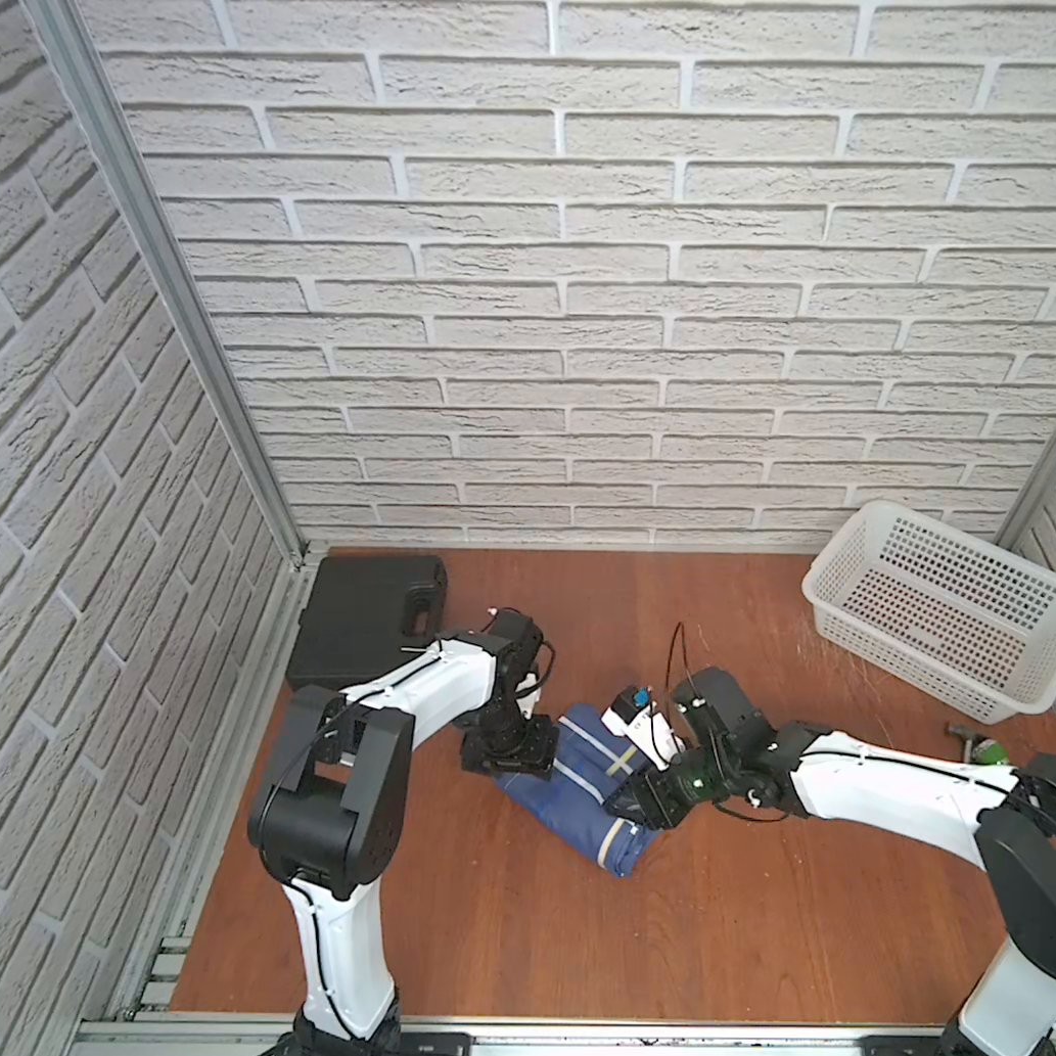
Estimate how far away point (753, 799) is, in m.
0.665
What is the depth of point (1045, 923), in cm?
47.2
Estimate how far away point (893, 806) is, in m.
0.563
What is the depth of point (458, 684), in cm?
66.1
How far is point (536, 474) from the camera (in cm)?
115.9
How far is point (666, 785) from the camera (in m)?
0.781
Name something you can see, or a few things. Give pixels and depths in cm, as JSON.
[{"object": "black plastic tool case", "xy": [360, 609], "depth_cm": 107.1}, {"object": "white perforated plastic basket", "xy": [982, 631], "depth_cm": 112.0}]
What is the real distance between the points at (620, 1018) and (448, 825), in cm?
30.7
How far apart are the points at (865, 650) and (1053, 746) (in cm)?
27.7
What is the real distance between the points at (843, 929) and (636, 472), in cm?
69.8
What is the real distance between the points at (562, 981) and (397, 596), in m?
0.575
